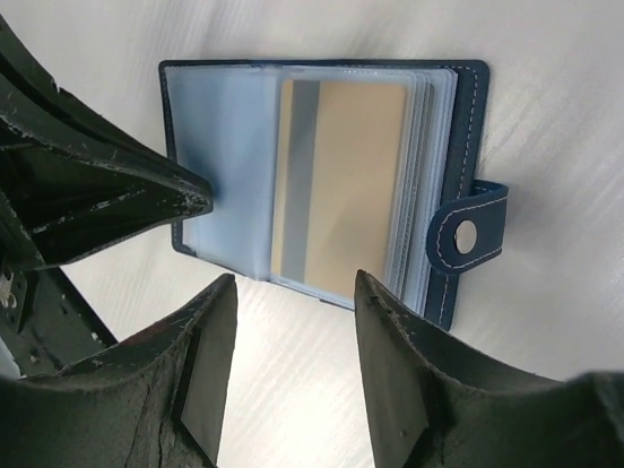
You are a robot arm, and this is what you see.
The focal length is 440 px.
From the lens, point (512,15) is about 14.3 cm away.
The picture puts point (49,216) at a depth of 18.4 cm.
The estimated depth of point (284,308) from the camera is 22.0 cm.
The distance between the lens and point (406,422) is 7.9 cm.
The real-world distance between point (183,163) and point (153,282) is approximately 8.8 cm.
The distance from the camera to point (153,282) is 27.6 cm.
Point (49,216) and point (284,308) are 11.3 cm apart.
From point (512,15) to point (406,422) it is 13.3 cm.
